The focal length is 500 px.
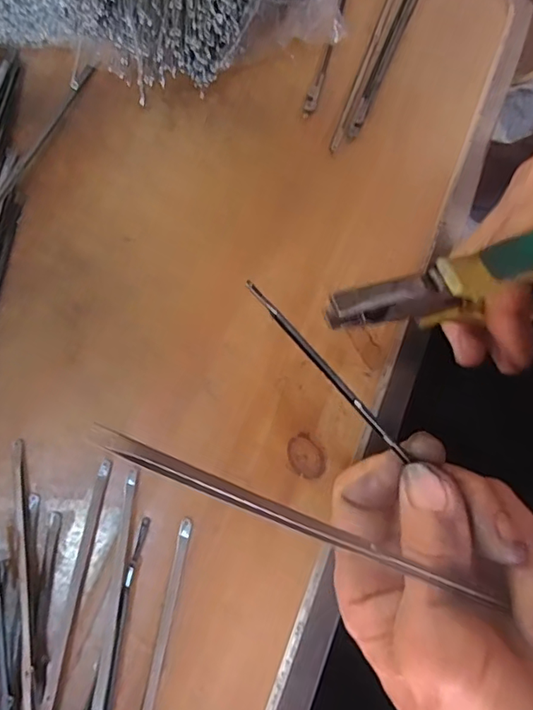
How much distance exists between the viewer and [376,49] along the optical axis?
298 millimetres

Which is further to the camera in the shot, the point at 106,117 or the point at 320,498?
the point at 106,117

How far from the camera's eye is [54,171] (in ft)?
0.87

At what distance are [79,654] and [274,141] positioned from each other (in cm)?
27.1

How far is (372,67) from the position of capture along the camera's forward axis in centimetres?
29.4

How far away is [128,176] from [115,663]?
0.24 metres

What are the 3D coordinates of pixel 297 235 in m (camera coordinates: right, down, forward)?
(0.017, -0.068, 0.278)

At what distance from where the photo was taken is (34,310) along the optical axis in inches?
9.84

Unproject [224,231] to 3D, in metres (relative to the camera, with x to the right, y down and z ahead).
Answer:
(-0.024, -0.070, 0.274)

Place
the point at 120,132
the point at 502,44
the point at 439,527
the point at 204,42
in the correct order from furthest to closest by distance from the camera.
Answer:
1. the point at 502,44
2. the point at 120,132
3. the point at 204,42
4. the point at 439,527

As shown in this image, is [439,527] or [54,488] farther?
[54,488]

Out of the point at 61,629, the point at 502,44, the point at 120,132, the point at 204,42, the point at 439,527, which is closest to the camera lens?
the point at 439,527

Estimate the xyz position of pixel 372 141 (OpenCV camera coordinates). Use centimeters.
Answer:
(6.1, -12.6, 28.7)

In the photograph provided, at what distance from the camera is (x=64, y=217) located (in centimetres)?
26.1

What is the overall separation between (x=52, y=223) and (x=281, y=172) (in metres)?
0.13

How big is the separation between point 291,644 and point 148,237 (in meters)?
0.20

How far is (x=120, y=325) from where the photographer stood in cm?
25.5

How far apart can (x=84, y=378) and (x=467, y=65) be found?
299 mm

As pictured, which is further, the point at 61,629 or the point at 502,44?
the point at 502,44

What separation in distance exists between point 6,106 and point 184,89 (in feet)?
0.34

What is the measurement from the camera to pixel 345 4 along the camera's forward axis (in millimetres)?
301

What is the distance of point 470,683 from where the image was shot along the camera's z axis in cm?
17.1

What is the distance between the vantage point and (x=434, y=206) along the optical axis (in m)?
0.29
